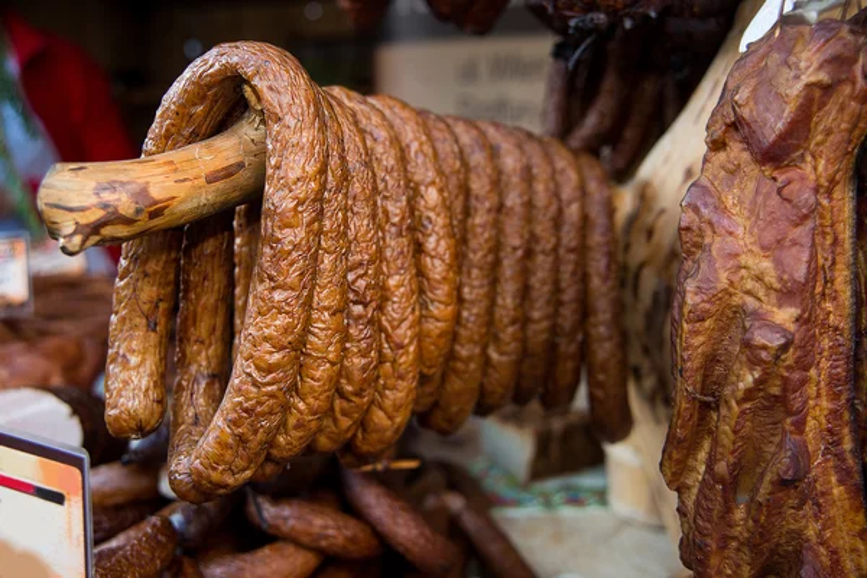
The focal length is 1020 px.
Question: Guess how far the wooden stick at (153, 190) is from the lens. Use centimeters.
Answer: about 63 cm

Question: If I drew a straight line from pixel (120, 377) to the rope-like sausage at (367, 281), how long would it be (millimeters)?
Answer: about 180 mm

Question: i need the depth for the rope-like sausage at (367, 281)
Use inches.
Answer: about 27 in

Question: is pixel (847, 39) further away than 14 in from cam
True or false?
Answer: true

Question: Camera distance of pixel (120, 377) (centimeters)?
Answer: about 69 cm

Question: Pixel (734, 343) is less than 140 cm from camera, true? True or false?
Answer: true

